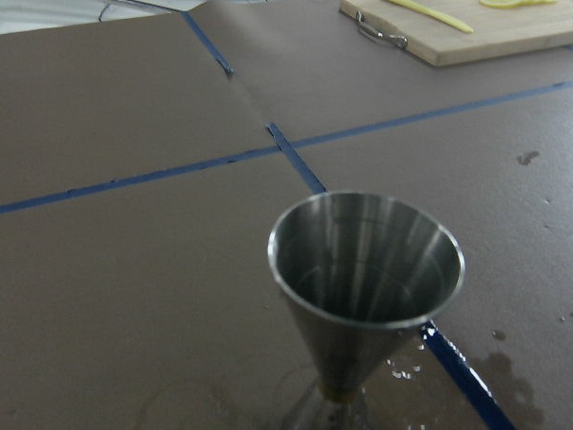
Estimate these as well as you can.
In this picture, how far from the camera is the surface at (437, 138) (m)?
0.369 m
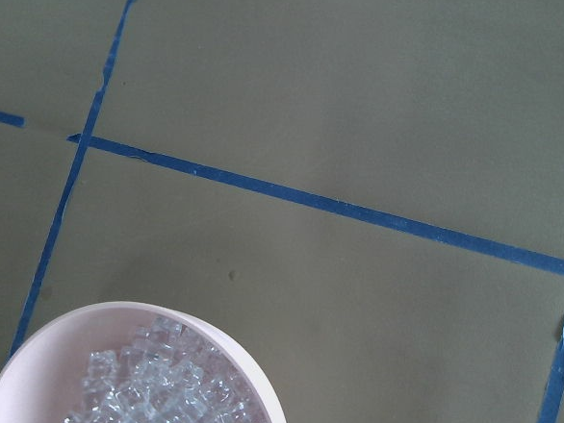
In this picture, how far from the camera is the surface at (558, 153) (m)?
0.299 m
